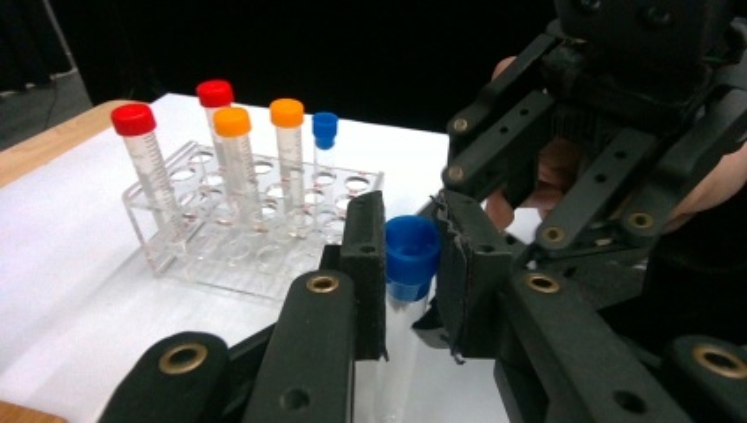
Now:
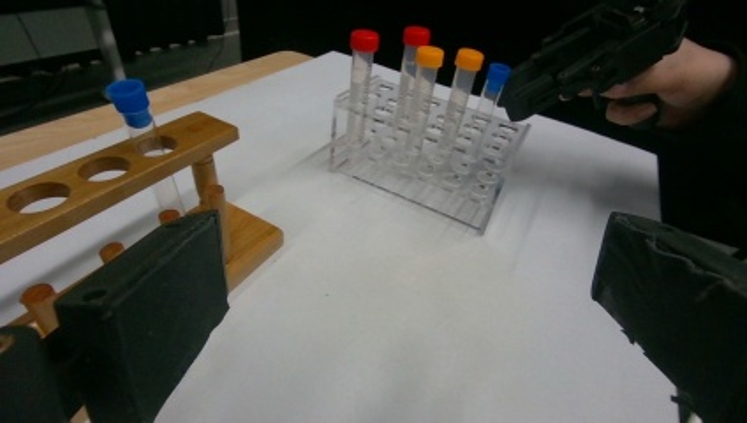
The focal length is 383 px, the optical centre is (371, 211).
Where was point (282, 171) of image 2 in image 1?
[87, 296]
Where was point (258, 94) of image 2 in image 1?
[60, 177]
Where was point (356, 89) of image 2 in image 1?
[147, 180]
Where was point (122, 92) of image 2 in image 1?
out of view
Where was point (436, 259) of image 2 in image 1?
hidden
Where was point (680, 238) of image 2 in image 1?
on the gripper
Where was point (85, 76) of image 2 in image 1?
out of view
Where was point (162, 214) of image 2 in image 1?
out of view
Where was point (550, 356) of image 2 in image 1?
out of view
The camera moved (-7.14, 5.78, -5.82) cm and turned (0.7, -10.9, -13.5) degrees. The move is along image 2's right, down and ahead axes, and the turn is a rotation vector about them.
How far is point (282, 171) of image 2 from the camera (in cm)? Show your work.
Match in image 1: (87, 296)
Lens distortion: small
Without the rotation = (87, 296) rotated by (-0.7, 10.9, 13.5) degrees = (176, 238)
Disparity in x = 176 − 282 = -106 px
Pixels from centre = 176 − 371 = -195 px
Depth = (focal length × move right − pixels from centre × move ahead) / disparity = (383 × (-7.14) − (-195) × (-5.82)) / (-106) = (-2734.62 − 1134.9) / (-106) = -3869.52 / (-106) = 36.5 cm
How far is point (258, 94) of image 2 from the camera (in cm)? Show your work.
Match in image 1: (60, 177)
Lens distortion: small
Without the rotation = (60, 177) rotated by (-0.7, 10.9, 13.5) degrees = (179, 130)
Disparity in x = 179 − 258 = -79 px
Pixels from centre = 179 − 371 = -192 px
Depth = (focal length × move right − pixels from centre × move ahead) / disparity = (383 × (-7.14) − (-192) × (-5.82)) / (-79) = (-2734.62 − 1117.44) / (-79) = -3852.06 / (-79) = 48.8 cm
